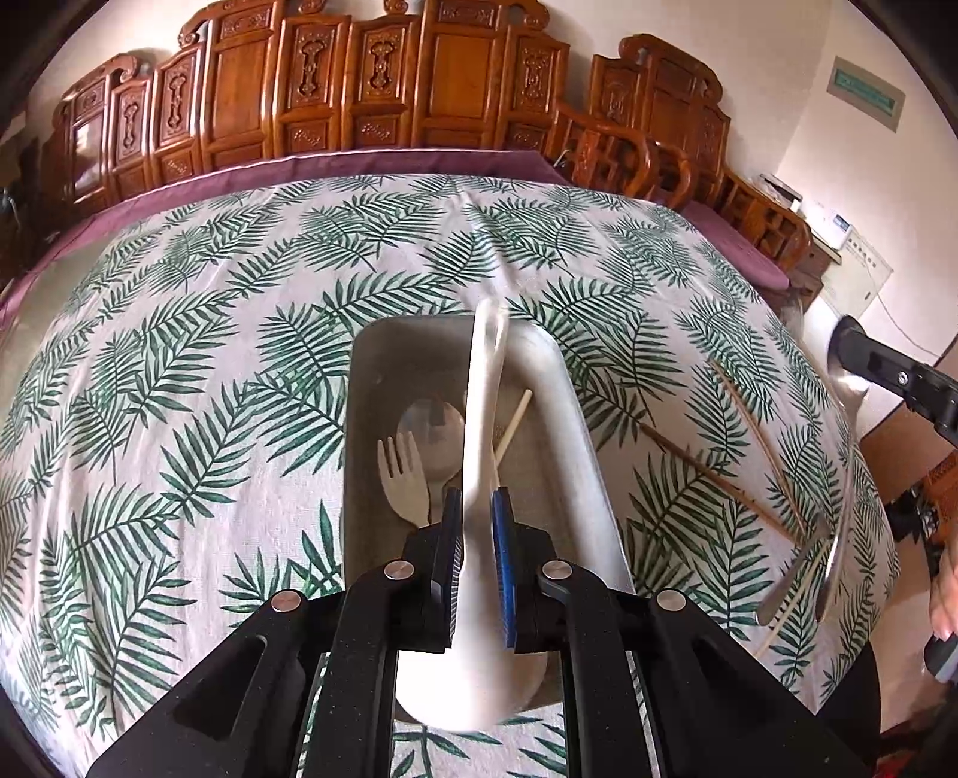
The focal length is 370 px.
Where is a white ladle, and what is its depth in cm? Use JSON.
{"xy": [477, 684], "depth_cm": 9.3}
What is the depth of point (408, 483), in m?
0.194
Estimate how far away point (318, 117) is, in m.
0.779
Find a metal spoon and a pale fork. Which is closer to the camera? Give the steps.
Metal spoon: at (437, 428), depth ≈ 21.5 cm
Pale fork: at (400, 468), depth ≈ 19.5 cm
Compare the depths: 19.5 < 21.5
Closer: pale fork
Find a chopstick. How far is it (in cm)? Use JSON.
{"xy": [663, 441], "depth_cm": 25.9}
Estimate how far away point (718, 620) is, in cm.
17.9
